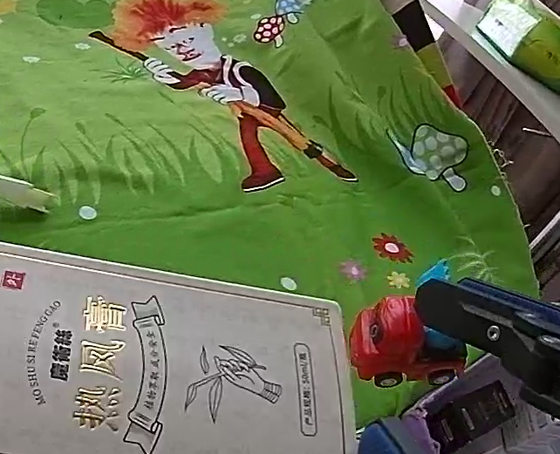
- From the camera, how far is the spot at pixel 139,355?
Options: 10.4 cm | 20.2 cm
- 10.4 cm
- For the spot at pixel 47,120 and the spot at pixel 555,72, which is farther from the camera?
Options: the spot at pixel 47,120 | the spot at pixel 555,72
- the spot at pixel 555,72
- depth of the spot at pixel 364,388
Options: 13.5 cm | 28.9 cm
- 28.9 cm
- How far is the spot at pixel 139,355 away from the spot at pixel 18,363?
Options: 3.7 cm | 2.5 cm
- 2.5 cm
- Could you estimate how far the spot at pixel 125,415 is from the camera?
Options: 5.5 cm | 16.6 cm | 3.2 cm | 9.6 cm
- 9.6 cm
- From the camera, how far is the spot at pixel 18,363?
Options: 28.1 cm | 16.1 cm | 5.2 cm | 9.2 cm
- 9.2 cm
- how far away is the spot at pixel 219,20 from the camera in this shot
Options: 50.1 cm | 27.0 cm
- 50.1 cm
